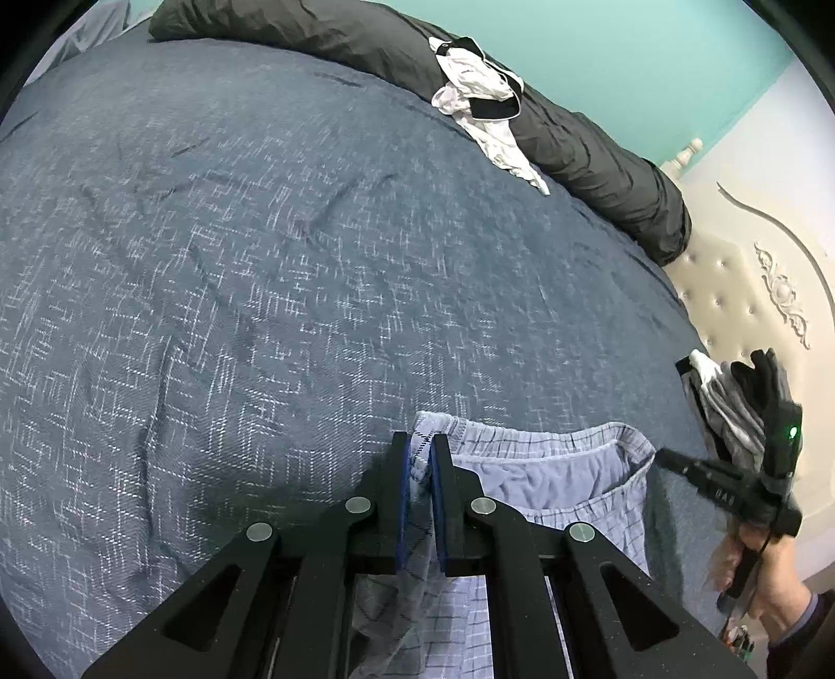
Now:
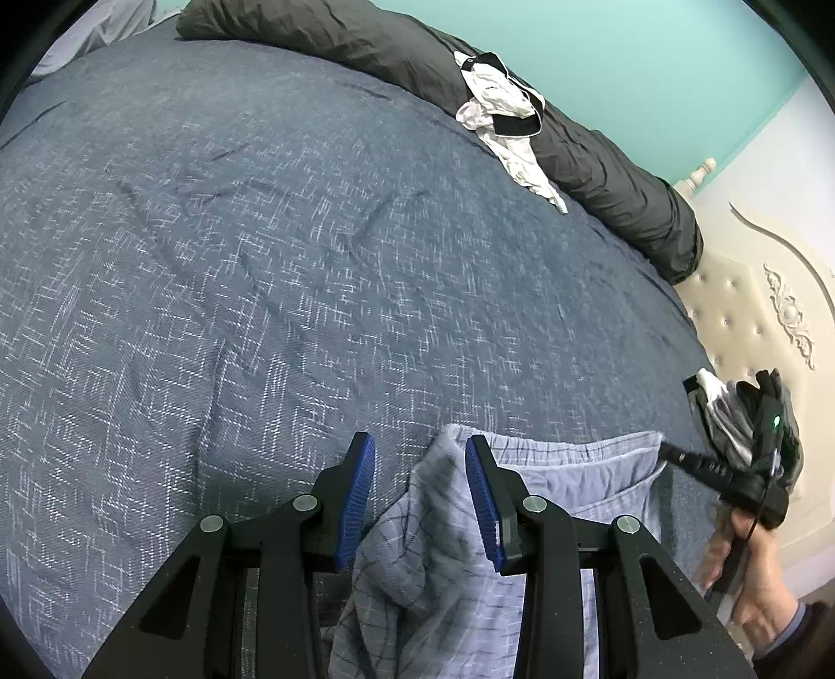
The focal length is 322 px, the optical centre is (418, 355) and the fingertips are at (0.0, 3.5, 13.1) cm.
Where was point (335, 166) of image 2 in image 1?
[297, 153]
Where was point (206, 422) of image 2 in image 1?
[153, 423]
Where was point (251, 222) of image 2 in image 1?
[205, 214]
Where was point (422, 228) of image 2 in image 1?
[389, 210]
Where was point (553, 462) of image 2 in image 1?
[535, 454]
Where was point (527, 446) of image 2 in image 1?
[506, 437]
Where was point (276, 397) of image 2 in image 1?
[223, 394]
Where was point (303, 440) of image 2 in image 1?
[251, 438]
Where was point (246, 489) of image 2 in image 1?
[195, 492]
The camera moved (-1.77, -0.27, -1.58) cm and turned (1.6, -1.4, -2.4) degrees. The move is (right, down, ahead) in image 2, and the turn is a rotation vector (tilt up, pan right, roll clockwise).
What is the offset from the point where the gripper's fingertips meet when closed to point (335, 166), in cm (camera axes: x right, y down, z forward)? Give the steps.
Same point in image 1: (297, 153)
Lens distortion: too large to triangulate
Depth ≈ 25.7 cm
Right of the camera ≈ -7.8 cm
Down from the camera ≈ -17.6 cm
Offset = (right, down, depth) − fingertips = (-7.8, -17.6, 25.7) − (0.0, 3.5, 13.1) = (-7.8, -21.1, 12.6) cm
If I closed now, would that point be between the fingertips? no
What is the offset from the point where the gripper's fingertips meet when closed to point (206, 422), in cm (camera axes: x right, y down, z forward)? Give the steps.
Same point in image 1: (153, 423)
Lens distortion: too large to triangulate
Depth ≈ 11.8 cm
Right of the camera ≈ -9.4 cm
Down from the camera ≈ 3.0 cm
Offset = (right, down, depth) − fingertips = (-9.4, 3.0, 11.8) − (0.0, 3.5, 13.1) = (-9.4, -0.5, -1.3) cm
If I closed now, would that point be between the fingertips? no
